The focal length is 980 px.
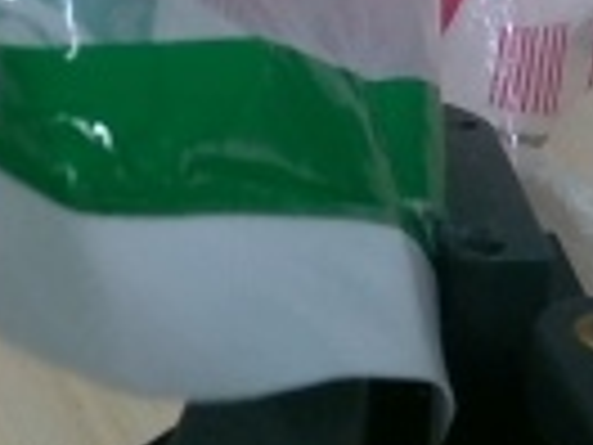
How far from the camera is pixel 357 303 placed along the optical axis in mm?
76

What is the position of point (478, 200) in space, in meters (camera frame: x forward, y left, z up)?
(0.088, -0.016, 0.002)

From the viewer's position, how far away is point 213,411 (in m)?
0.069

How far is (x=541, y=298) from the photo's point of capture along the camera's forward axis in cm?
7.9

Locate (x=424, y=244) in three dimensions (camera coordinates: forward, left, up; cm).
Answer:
(8.2, -1.1, -0.2)

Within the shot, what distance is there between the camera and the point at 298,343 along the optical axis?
74 millimetres

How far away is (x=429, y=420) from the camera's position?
7.9cm

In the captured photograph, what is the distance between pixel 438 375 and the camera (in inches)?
3.01

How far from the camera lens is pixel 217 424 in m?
0.067

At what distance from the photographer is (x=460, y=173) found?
94 mm

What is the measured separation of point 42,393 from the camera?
215 millimetres

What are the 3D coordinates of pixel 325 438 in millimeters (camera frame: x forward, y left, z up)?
(66, -2, -14)
